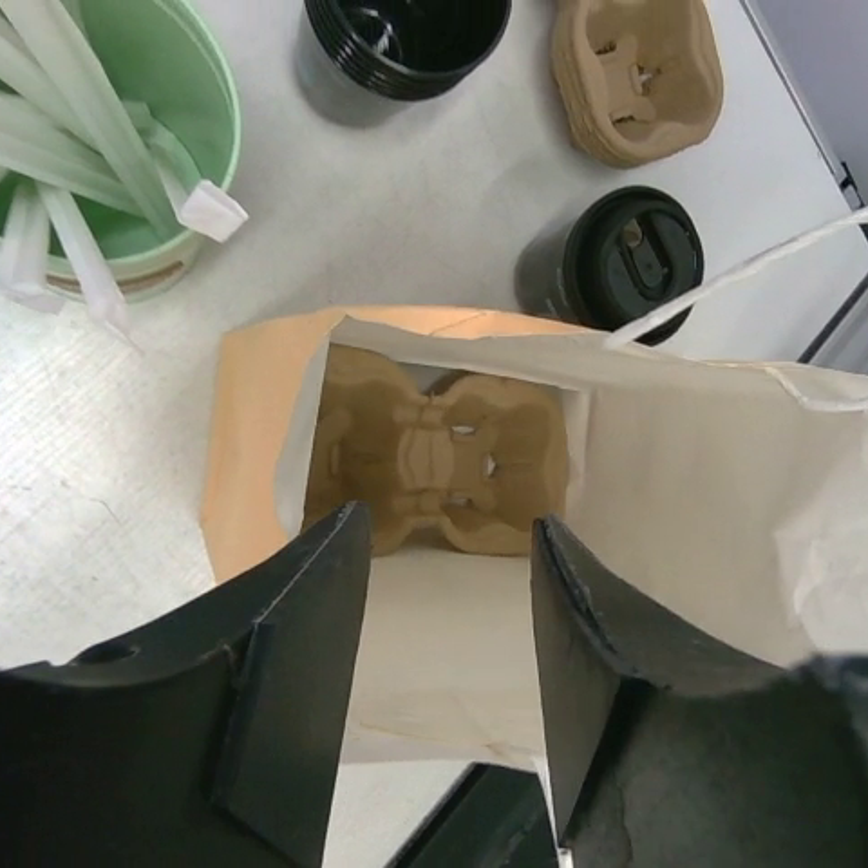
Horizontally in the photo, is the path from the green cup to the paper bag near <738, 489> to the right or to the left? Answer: right
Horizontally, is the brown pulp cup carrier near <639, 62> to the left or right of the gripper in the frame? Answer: right
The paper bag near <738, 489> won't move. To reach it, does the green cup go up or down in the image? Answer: down
